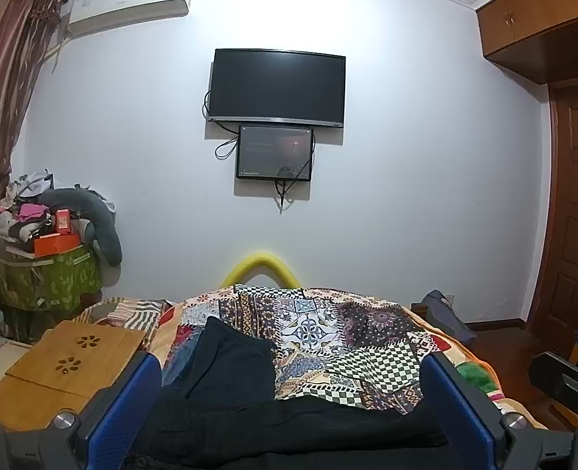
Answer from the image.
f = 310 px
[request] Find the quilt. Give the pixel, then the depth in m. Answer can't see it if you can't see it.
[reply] (338, 339), 0.86 m
